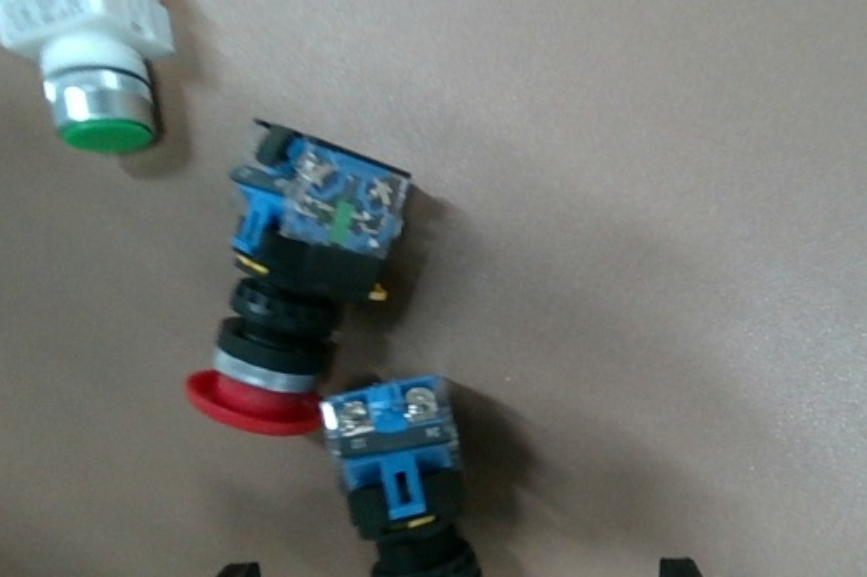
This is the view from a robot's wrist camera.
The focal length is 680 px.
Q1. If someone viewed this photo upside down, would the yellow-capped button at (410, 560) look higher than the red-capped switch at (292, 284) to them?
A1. yes

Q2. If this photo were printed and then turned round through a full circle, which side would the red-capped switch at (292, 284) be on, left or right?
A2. left

